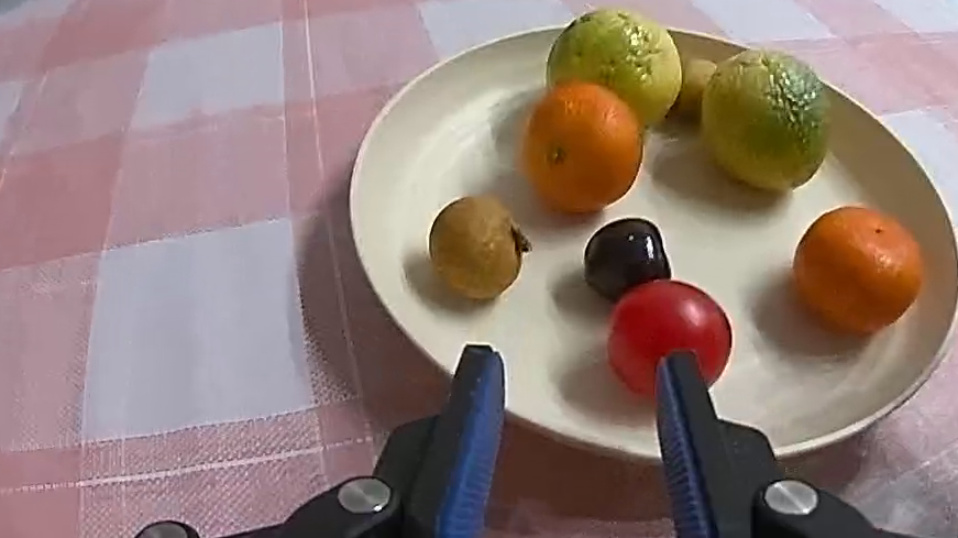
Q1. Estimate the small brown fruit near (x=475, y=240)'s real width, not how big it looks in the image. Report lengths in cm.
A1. 2.8

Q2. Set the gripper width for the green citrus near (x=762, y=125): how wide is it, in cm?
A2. 4.4

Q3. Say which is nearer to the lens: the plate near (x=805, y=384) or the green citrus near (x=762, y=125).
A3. plate

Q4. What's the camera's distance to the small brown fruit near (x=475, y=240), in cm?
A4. 18.1

